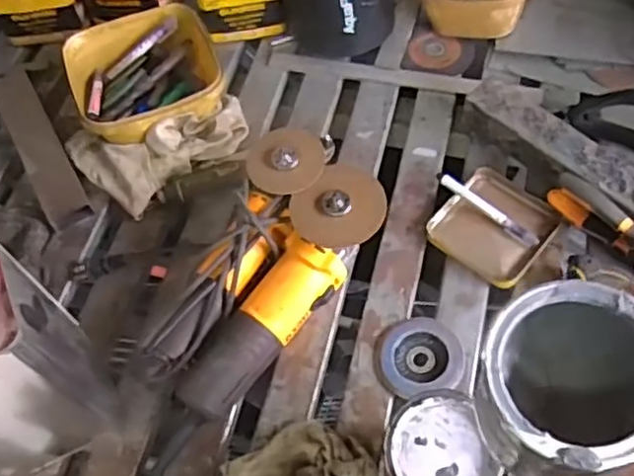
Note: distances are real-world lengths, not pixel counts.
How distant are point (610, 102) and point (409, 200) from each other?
260mm

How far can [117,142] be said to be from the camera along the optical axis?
0.790 metres

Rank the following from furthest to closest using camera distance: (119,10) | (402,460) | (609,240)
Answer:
1. (119,10)
2. (609,240)
3. (402,460)

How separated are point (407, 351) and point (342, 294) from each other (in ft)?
0.306

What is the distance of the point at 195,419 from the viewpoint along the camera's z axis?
0.660 meters

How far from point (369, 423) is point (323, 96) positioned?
1.380 feet

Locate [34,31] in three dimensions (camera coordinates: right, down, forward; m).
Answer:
(-0.385, -0.281, 0.940)

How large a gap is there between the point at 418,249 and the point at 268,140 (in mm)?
206

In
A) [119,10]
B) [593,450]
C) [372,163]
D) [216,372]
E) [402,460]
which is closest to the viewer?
[593,450]

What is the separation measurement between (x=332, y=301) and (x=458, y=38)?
0.408 meters

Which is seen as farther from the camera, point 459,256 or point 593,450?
point 459,256

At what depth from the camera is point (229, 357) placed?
655 millimetres

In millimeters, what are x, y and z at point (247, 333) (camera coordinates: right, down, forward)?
(-67, 93, 667)

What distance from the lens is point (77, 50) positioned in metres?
0.846

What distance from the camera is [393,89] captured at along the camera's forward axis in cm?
88.0

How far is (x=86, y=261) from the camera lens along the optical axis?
0.786 m

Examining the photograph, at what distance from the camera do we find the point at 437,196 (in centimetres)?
79.7

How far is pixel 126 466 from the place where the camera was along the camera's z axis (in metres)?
0.671

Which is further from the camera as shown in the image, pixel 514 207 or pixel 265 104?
pixel 265 104

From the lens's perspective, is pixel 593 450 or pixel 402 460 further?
pixel 402 460

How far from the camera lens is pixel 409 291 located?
738 millimetres

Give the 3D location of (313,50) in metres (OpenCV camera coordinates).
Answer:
(-0.005, -0.250, 0.911)

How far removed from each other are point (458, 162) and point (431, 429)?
376mm
